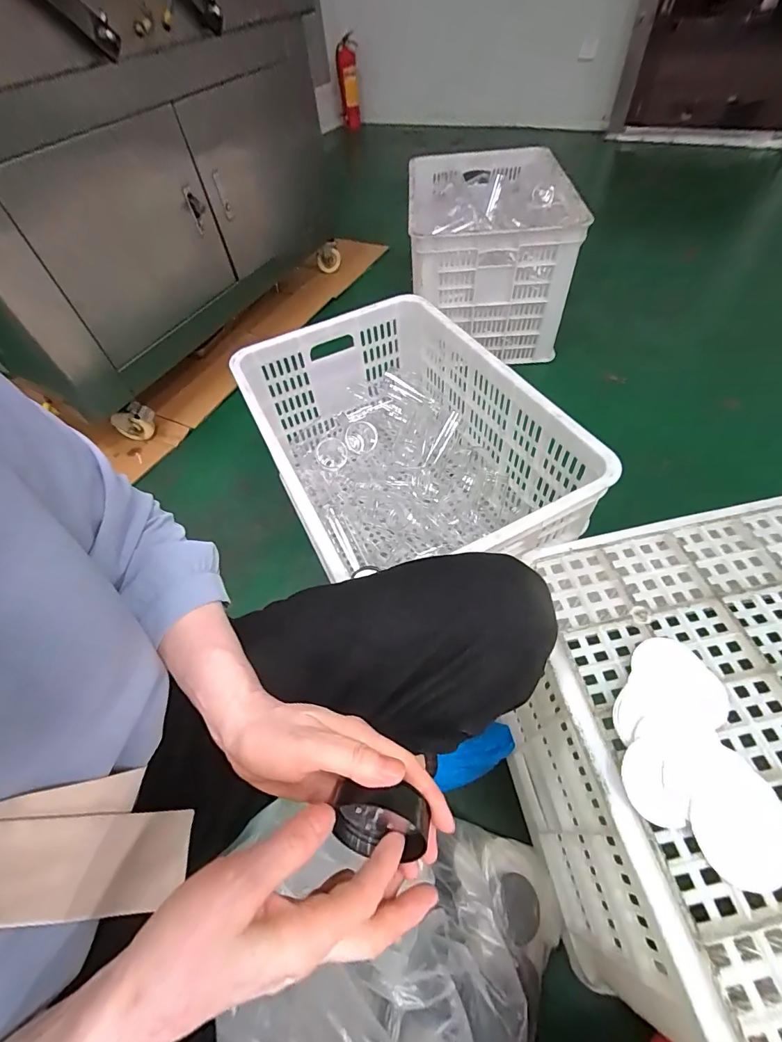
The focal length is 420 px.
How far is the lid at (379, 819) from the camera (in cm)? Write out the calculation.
Edge pixels: (334, 824), (430, 824)
Real span ≈ 6.4 cm
Span in pixels = 430 − 334 = 96 px
Distance = focal length × real span ÷ span in pixels = 420 × 6.4 ÷ 96 = 28.0 cm
